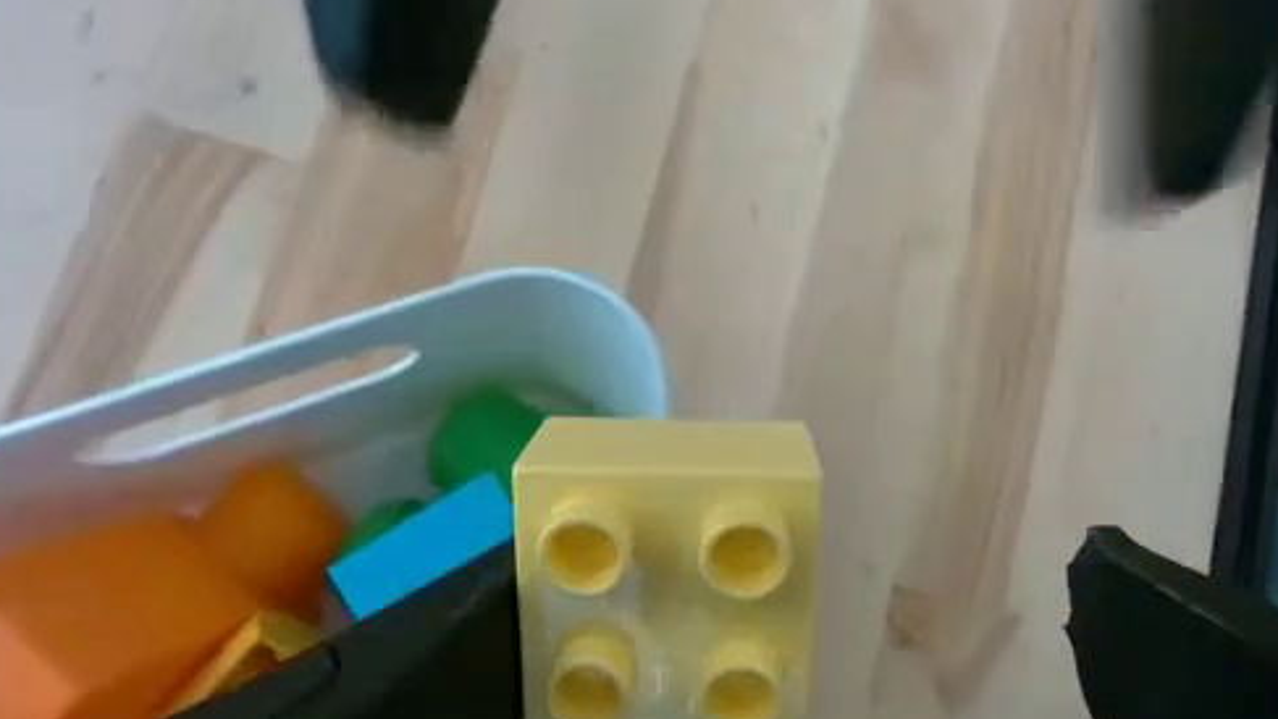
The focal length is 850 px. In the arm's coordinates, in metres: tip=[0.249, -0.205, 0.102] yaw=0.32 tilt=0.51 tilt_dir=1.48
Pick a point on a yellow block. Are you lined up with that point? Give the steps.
Yellow block: at (665, 581)
Spot straight below the gripper: (670, 541)
Offset right in the image: about -0.020 m
Offset up in the image: about -0.001 m
Image right, in the arm's axes = (cos(yaw), sin(yaw)) = (cos(0.32), sin(0.32)) = (0.949, 0.315)
Image up, in the arm's axes = (-sin(yaw), cos(yaw)) = (-0.315, 0.949)
Move = offset right * image right + offset up * image up = -0.020 * (0.949, 0.315) + (-0.001) * (-0.315, 0.949) = (-0.019, -0.007) m
New position = tip + move = (0.249, -0.205) + (-0.019, -0.007) = (0.230, -0.212) m
Length of the move = sqrt((-0.019)^2 + (-0.007)^2) = 0.02025 m
Lined up (within 0.02 m)? 0.02025 >= 0.02, so no
